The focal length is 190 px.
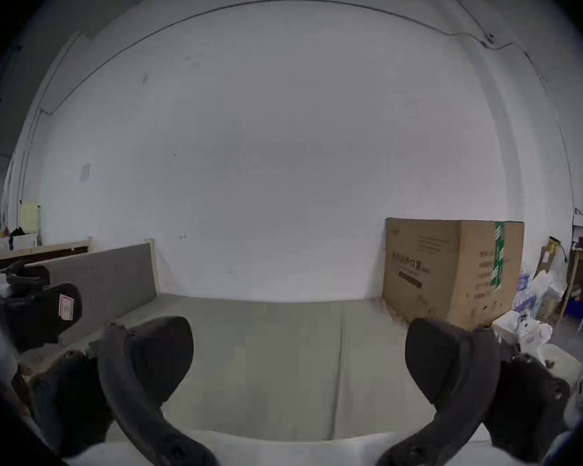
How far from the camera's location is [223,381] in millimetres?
451

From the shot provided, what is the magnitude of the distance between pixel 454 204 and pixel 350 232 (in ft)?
2.604

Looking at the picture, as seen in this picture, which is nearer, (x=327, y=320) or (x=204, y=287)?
(x=327, y=320)

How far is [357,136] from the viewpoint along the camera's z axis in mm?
993

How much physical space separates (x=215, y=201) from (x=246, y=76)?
885 millimetres

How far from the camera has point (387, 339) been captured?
0.633 meters

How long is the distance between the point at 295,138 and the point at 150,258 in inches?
46.90

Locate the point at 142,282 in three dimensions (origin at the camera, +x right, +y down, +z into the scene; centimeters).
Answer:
(-92.5, 31.0, 93.6)

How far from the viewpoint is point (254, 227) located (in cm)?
107.1

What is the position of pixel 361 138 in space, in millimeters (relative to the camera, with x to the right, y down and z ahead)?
(407, -556, 992)

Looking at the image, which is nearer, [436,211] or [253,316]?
[253,316]

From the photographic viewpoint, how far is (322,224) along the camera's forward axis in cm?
105.0

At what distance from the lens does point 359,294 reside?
1.076 meters

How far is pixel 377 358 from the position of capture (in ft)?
1.746

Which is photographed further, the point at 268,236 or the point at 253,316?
the point at 268,236

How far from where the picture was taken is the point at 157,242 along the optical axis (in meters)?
1.113

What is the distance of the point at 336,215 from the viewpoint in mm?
1042

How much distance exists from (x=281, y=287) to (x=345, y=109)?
44.84 inches

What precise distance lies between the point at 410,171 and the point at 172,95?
1.764 meters

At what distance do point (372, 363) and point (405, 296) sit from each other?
41.8 centimetres

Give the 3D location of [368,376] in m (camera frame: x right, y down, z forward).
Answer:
(0.234, 0.449, 0.456)
